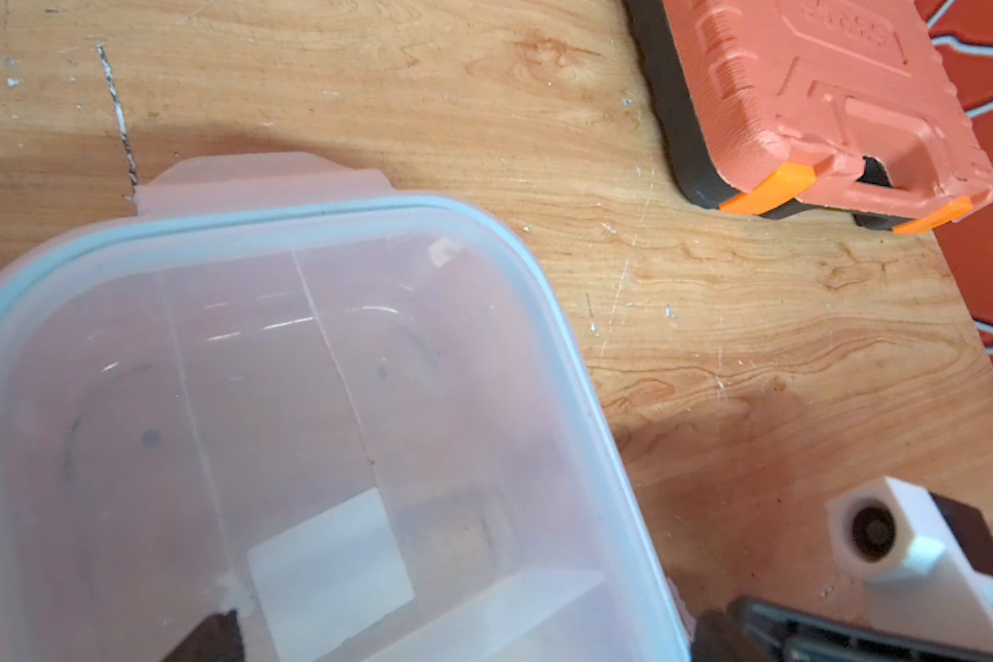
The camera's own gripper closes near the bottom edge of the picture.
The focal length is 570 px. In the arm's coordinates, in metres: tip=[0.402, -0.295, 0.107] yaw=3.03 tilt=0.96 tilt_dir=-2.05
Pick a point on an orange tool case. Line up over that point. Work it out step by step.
Orange tool case: pixel (805, 103)
Spot straight below the gripper: (316, 615)
Gap right in the image ~ 0.220 m
Gap up in the image ~ 0.221 m
Image right, in the arm's axes = (cos(yaw), sin(yaw)) = (cos(3.03), sin(3.03)) = (-0.994, 0.111)
Image up, in the arm's axes = (-sin(yaw), cos(yaw)) = (-0.111, -0.994)
Move = gap right * image right + gap up * image up = 0.220 * (-0.994, 0.111) + 0.221 * (-0.111, -0.994) = (-0.243, -0.195) m
Target = tip + move = (0.402, -0.295) + (-0.243, -0.195) = (0.159, -0.490) m
Distance to move = sqrt((-0.243)**2 + (-0.195)**2) = 0.312 m
Already lined up (within 0.02 m)? 0.312 >= 0.02, so no
